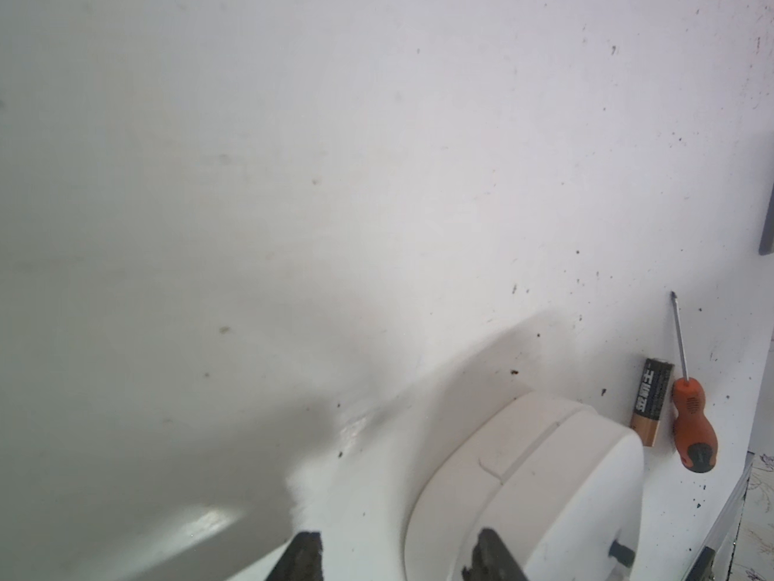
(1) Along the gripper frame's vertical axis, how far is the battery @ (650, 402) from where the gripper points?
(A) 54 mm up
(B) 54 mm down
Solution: B
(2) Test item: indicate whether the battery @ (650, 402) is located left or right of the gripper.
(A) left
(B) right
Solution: B
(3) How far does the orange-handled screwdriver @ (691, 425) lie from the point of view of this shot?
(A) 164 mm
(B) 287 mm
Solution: B
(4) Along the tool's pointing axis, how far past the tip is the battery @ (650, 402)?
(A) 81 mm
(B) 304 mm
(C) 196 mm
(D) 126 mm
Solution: D
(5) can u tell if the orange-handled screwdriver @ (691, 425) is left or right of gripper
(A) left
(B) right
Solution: B
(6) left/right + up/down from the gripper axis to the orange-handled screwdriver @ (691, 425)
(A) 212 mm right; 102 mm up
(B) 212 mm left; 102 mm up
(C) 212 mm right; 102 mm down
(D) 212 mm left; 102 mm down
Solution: C
